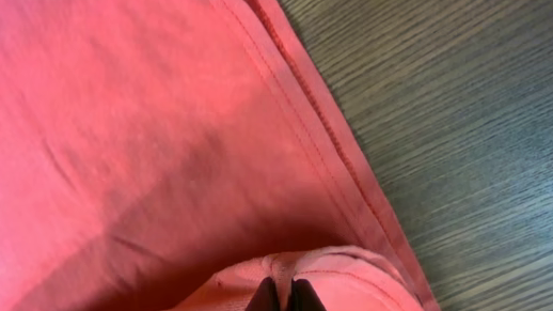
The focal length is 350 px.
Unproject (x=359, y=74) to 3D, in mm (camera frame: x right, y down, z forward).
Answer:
(43, -41, 177)

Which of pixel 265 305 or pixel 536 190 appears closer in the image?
pixel 265 305

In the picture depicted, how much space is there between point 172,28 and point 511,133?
185 millimetres

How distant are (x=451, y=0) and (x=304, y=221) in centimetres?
13.5

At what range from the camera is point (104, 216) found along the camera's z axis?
0.732ft

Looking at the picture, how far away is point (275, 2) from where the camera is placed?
0.583 feet

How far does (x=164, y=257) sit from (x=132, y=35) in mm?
133

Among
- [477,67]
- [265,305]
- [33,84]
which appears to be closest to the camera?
[265,305]

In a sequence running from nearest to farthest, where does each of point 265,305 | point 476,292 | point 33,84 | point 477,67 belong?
point 265,305 < point 477,67 < point 476,292 < point 33,84

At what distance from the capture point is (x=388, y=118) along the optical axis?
17.9 centimetres

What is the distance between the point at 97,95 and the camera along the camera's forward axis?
0.678 feet

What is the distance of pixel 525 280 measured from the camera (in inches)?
7.13

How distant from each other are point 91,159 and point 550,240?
0.27 meters

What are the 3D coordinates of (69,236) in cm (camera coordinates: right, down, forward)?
(-13.6, 5.4, 23.1)

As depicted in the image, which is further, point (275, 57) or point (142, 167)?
point (142, 167)

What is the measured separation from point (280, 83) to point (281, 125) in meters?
0.02

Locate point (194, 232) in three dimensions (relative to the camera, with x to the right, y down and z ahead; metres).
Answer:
(-0.050, 0.047, 0.213)

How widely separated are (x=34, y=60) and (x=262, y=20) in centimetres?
13.8

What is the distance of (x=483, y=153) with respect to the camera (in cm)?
17.3

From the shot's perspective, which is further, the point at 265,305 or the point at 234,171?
the point at 234,171

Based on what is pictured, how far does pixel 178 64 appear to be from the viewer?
7.62 inches

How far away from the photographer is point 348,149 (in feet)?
0.61

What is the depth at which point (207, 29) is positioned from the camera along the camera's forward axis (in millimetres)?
187
